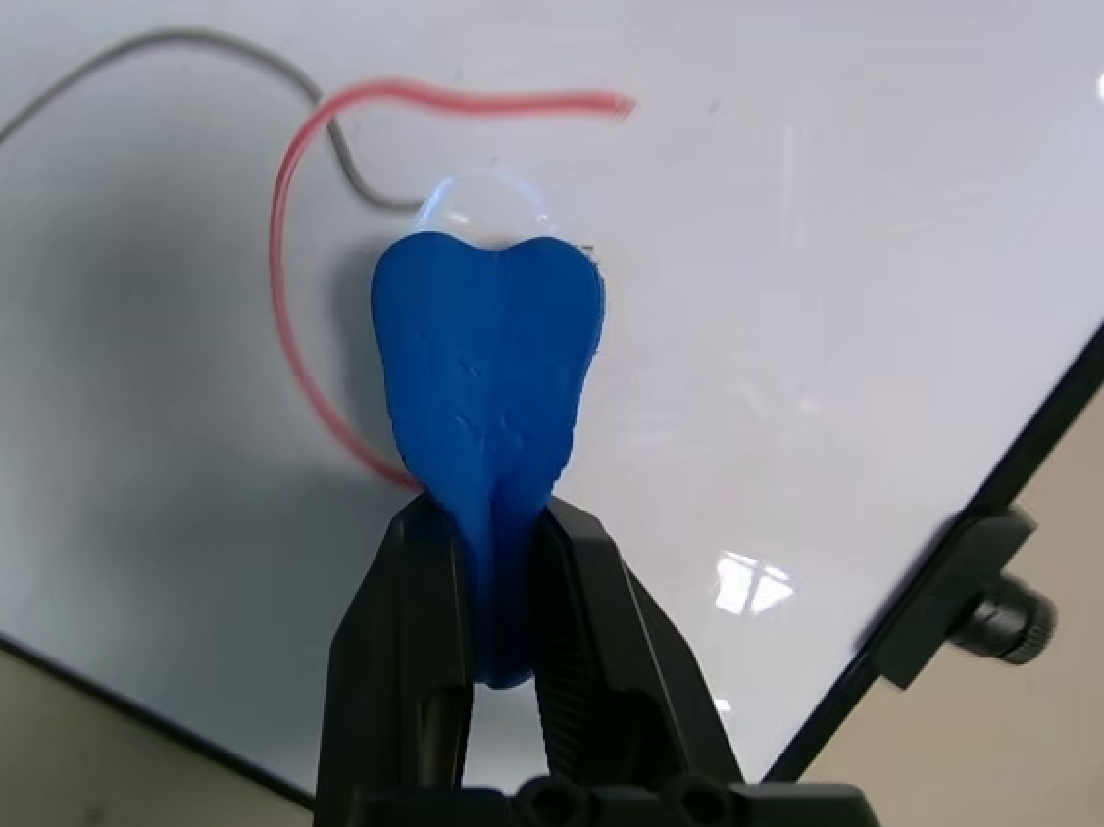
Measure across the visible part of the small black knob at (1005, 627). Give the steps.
Real span ≈ 1.6 cm
Edge pixels: (989, 655), (1029, 590)
Span in the image = √((1029 − 989)² + (655 − 590)²) = 76 px
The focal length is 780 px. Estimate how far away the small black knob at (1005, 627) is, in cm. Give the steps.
Depth = focal length × real span / span in the image = 780 × 1.6 / 76 = 16.4 cm
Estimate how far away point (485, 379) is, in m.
0.121
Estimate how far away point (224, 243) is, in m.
0.145
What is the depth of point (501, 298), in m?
0.120
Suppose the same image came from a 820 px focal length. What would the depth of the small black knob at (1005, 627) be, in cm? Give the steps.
Depth = focal length × real span / span in the image = 820 × 1.6 / 76 = 17.3 cm
